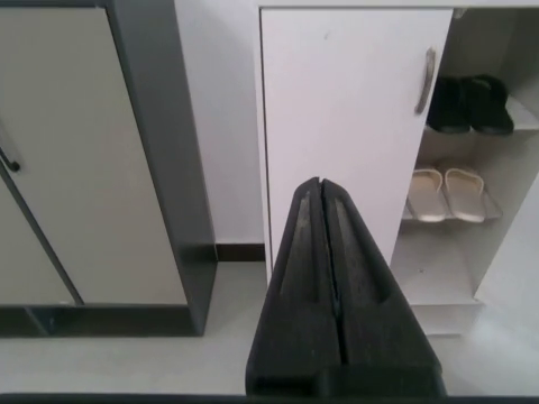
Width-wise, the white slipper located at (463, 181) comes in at 84 millimeters.
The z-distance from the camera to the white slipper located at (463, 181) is 804 millimeters.
